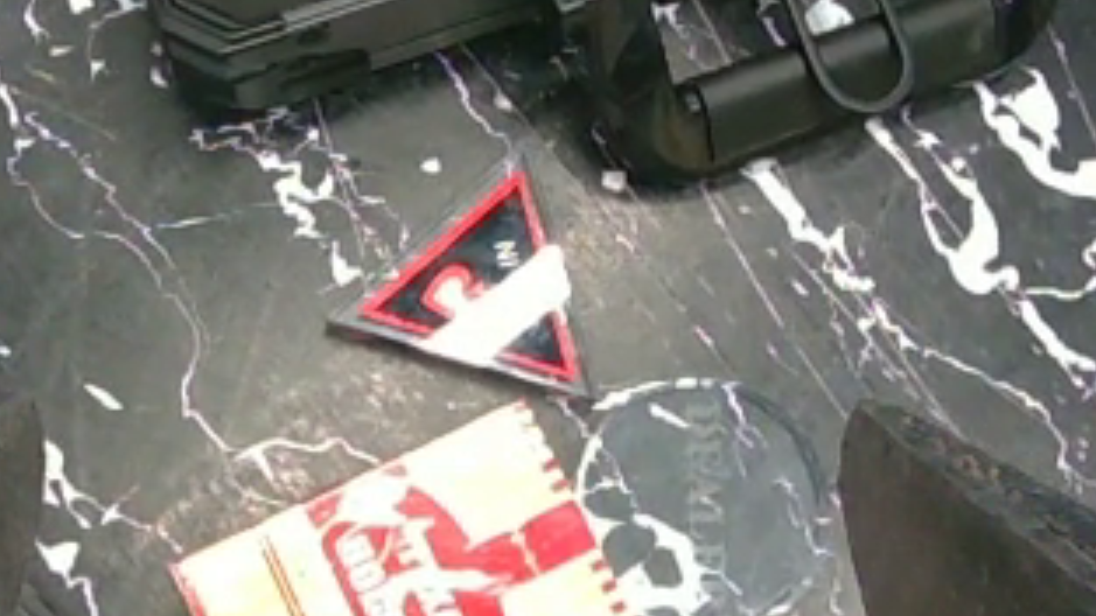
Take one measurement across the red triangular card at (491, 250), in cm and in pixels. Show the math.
Real span ≈ 5.4 cm
Endpoints: (460, 363), (516, 164)
Span in the image = √((516 − 460)² + (363 − 164)²) = 207 px
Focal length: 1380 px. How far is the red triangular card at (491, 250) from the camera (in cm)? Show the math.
Depth = focal length × real span ÷ span in the image = 1380 × 5.4 ÷ 207 = 36.0 cm
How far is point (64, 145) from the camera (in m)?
0.355
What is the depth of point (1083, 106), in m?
0.387
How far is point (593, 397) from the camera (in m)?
0.349
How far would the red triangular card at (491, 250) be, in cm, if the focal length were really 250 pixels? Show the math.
Depth = focal length × real span ÷ span in the image = 250 × 5.4 ÷ 207 = 6.5 cm
